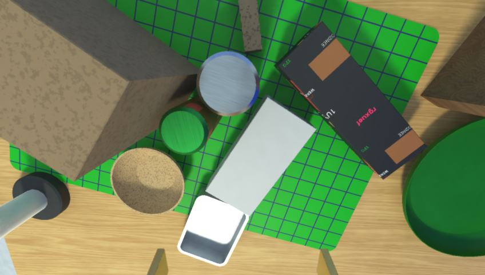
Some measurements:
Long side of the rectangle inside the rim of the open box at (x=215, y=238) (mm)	118
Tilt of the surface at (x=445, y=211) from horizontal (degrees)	0
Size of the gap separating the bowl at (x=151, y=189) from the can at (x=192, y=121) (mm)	61
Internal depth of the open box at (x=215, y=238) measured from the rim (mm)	29
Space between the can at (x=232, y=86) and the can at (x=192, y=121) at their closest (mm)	7
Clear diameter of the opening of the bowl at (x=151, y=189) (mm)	114
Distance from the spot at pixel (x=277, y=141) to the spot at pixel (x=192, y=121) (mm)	144
